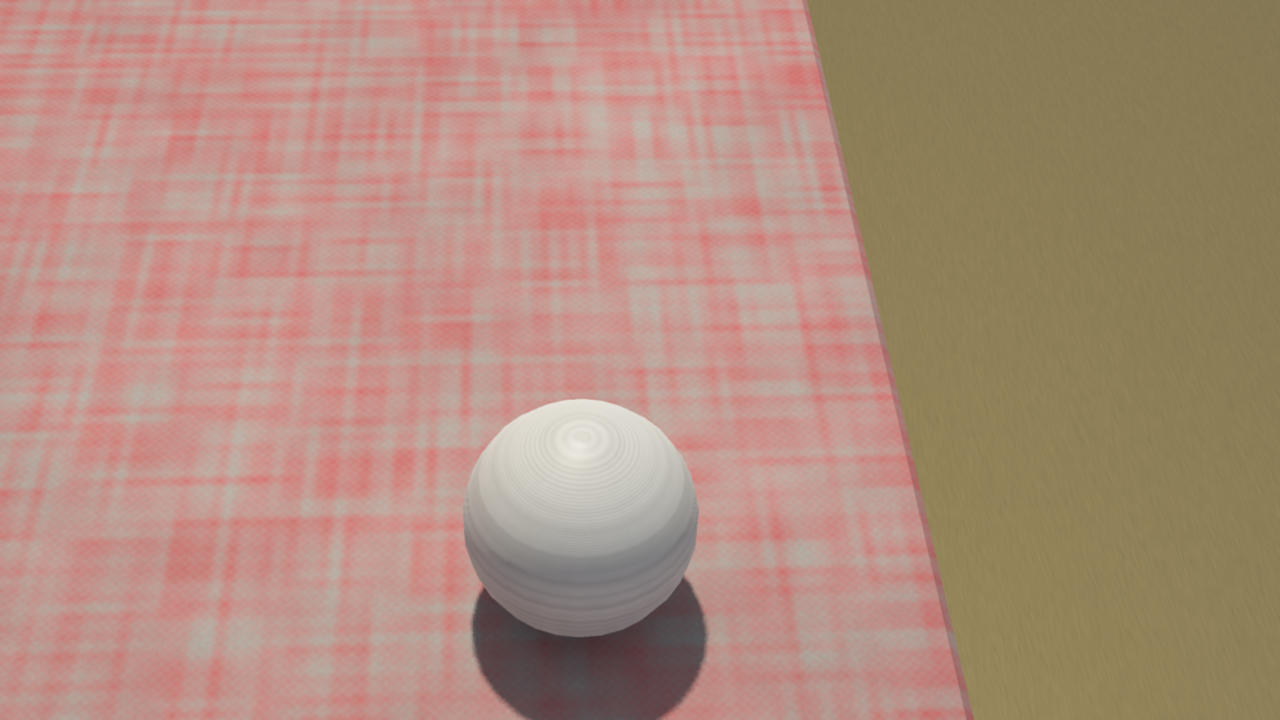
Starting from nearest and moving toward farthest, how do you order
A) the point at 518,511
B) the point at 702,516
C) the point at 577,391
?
the point at 518,511 < the point at 702,516 < the point at 577,391

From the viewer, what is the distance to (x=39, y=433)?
0.347 m

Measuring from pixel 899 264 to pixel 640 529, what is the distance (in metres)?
1.078

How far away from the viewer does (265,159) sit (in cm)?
41.3

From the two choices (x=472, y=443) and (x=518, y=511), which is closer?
(x=518, y=511)

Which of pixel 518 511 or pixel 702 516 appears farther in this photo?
pixel 702 516

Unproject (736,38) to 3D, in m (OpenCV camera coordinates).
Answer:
(0.026, -0.087, 0.457)

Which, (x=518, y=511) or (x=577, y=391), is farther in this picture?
(x=577, y=391)

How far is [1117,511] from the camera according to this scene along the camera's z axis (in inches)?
45.95

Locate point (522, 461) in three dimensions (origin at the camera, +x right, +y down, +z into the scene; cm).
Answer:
(-2.0, 1.8, 29.2)

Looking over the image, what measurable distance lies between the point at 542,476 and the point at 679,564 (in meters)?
0.030

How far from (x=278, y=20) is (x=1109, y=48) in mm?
1250

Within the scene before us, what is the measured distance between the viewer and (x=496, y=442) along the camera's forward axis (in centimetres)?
30.2

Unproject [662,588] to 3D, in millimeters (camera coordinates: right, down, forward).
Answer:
(4, 40, 298)

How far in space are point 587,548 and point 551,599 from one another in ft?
0.039

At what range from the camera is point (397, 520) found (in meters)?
0.334

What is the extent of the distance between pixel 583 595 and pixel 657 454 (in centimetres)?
2.8

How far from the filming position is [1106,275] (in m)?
1.342

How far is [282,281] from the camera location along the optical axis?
38.2cm

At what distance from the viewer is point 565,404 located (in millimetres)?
303

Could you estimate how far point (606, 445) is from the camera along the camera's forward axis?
0.293m

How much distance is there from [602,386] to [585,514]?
78mm

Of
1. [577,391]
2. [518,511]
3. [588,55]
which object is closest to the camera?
[518,511]
